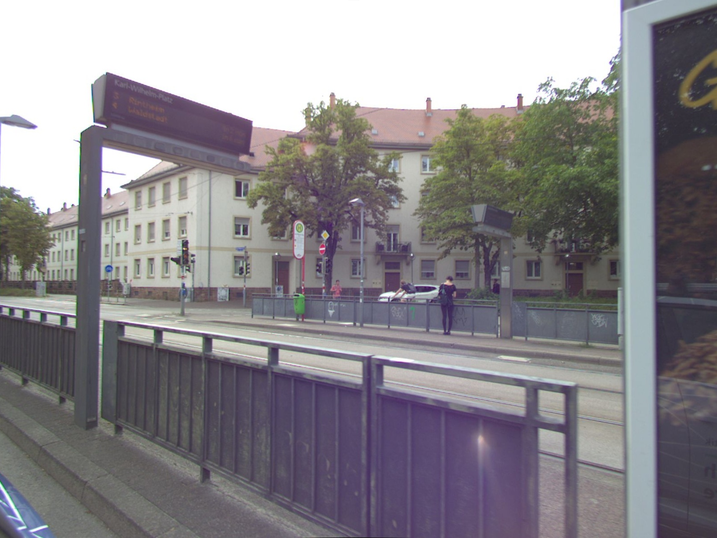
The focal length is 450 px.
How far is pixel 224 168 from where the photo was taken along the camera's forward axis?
17.4 ft

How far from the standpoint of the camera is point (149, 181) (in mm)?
37761

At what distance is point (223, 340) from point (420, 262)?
2904cm

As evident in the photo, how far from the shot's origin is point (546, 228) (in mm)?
22750

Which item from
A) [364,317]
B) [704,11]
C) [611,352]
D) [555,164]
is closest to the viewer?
[704,11]

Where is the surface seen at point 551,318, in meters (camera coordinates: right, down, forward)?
(4.66, 1.15, 10.81)

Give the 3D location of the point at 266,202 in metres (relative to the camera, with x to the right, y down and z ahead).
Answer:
(-6.09, -4.27, 29.57)

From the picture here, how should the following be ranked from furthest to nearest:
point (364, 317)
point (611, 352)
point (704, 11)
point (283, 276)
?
point (283, 276)
point (364, 317)
point (611, 352)
point (704, 11)

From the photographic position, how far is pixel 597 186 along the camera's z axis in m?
19.7

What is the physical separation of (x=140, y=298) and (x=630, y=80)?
4312cm

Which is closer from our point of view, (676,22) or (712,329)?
(676,22)

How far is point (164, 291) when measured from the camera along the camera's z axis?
36514mm

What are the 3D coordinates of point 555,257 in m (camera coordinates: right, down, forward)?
(16.55, -0.99, 37.68)

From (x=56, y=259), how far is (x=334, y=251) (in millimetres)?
61614

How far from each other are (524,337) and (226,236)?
2793cm

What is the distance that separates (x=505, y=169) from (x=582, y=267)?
17.8m

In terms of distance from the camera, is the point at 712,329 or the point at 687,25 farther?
the point at 712,329

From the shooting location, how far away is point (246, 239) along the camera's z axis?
3555 cm

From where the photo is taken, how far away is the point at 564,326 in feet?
34.6

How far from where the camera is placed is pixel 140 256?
39673 mm

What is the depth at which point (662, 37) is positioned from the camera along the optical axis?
130cm

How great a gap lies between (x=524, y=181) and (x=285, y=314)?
17.1m

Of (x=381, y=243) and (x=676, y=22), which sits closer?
(x=676, y=22)
